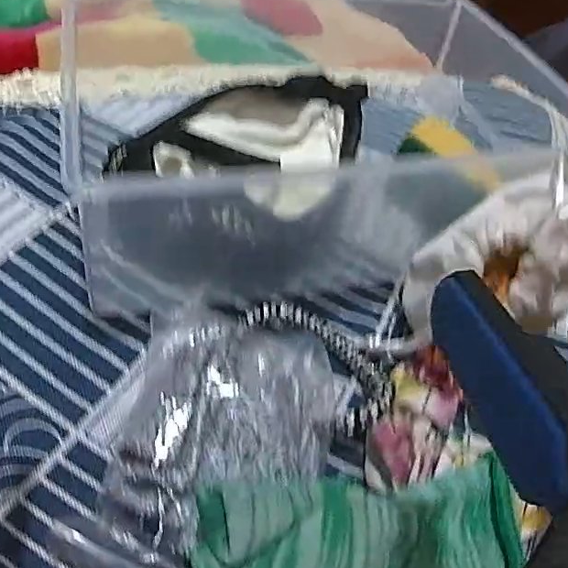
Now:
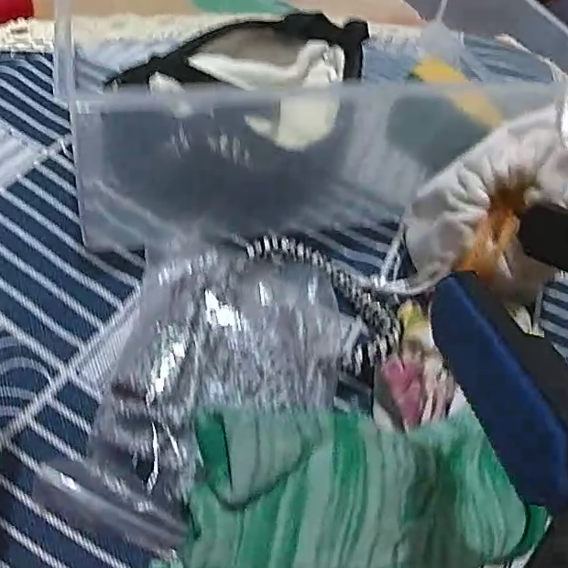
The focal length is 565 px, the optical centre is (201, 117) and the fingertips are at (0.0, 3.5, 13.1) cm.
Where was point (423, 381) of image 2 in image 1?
[412, 442]
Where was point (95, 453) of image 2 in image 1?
[104, 510]
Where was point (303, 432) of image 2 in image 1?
[295, 502]
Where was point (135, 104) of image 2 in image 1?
[139, 191]
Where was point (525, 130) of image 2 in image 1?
[520, 198]
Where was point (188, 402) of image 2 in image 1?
[190, 467]
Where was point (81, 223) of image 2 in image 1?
[89, 289]
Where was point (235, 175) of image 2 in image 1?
[237, 246]
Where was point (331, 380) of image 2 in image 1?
[324, 441]
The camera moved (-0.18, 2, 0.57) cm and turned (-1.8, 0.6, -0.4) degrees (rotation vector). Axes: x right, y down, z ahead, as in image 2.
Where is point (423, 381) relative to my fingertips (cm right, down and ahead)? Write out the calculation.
In image 1: (412, 442)
Lens distortion: too large to triangulate
Depth ≈ 15.3 cm
Right of the camera ≈ 7.0 cm
Down from the camera ≈ 8.3 cm
Offset = (right, down, depth) − fingertips = (7.0, 8.3, 15.3) − (0.0, 3.5, 13.1) = (7.0, 4.8, 2.2) cm
If I closed now, would that point be between the fingertips? no
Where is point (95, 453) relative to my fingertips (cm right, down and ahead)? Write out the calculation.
In image 1: (104, 510)
Lens distortion: too large to triangulate
Depth ≈ 13.3 cm
Right of the camera ≈ -2.9 cm
Down from the camera ≈ 9.2 cm
Offset = (right, down, depth) − fingertips = (-2.9, 9.2, 13.3) − (0.0, 3.5, 13.1) = (-2.9, 5.7, 0.2) cm
If I closed now, would that point be between the fingertips? no
